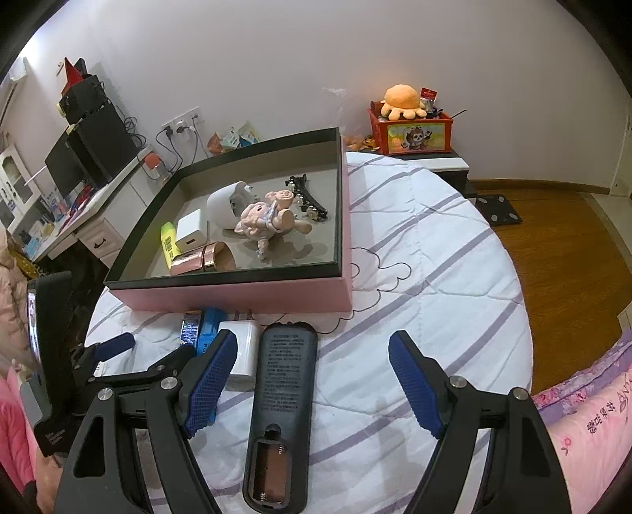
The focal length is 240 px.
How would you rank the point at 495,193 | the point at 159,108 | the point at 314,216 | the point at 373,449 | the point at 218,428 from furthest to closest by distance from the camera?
the point at 495,193
the point at 159,108
the point at 314,216
the point at 218,428
the point at 373,449

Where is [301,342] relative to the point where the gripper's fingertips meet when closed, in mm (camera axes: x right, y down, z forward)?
(-8, 17, 46)

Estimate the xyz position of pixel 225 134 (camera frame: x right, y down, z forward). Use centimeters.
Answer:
(-43.2, -68.0, 102.5)

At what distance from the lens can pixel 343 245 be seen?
172mm

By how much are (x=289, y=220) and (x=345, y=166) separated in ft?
0.39

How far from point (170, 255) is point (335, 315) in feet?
0.73

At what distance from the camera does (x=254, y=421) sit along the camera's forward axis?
145 millimetres

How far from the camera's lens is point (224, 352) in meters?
0.10

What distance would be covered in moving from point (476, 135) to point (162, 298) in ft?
4.85

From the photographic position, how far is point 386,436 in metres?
0.13

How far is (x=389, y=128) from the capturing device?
0.80 m

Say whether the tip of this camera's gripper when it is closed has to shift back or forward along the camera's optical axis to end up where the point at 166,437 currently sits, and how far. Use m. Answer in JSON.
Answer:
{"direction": "back", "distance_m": 0.081}

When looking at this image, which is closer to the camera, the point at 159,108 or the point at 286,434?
the point at 286,434

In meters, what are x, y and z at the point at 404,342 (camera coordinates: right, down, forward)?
(0.040, 0.031, 0.098)

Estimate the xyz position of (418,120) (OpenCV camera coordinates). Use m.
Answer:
(0.414, -0.586, 0.751)

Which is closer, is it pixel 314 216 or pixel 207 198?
pixel 314 216

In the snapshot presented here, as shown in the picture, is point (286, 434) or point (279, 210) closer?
point (286, 434)

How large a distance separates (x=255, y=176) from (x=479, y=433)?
0.41m

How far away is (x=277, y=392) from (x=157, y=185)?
1357 mm

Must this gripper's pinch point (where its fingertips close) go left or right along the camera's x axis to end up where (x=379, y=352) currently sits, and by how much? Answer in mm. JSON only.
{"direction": "right", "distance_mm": 48}

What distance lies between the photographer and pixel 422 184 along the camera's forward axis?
26.2 cm

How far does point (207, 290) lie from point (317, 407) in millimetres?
126

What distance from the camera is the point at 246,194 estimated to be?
257mm

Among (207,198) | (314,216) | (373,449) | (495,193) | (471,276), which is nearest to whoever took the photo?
(373,449)

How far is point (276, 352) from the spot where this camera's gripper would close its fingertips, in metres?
0.06

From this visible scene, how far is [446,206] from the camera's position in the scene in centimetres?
23.2

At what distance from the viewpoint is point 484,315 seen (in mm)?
155
